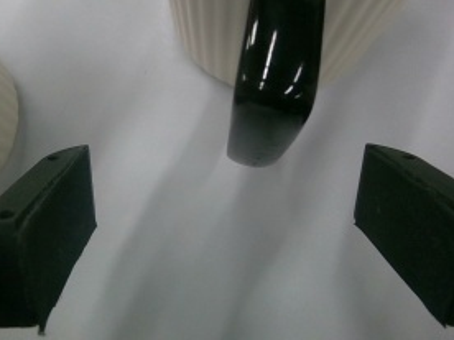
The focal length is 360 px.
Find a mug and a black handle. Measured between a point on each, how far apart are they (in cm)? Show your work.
Mug: pixel (283, 9), depth ~ 6.4 cm
Black handle: pixel (282, 46), depth ~ 6.3 cm
Difference in the image plane ~ 0.7 cm
Depth difference = 6.4 - 6.3 = 0.1 cm
Straight-line distance = sqrt(difference in the image plane**2 + depth difference**2) = sqrt(0.7**2 + 0.1**2) = 0.7 cm
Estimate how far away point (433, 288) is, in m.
0.07
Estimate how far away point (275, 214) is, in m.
0.13
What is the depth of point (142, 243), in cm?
13.3
